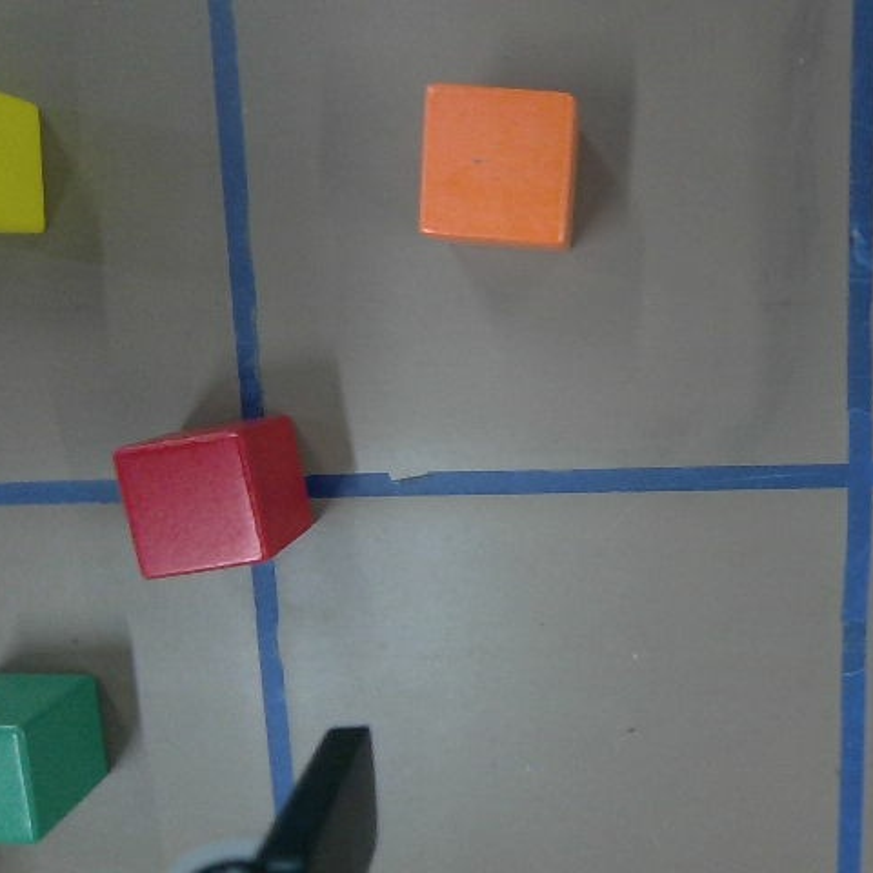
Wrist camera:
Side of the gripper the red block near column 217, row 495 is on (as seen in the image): left
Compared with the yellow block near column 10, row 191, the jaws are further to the right in the image.
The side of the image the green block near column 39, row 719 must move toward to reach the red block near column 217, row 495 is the right.
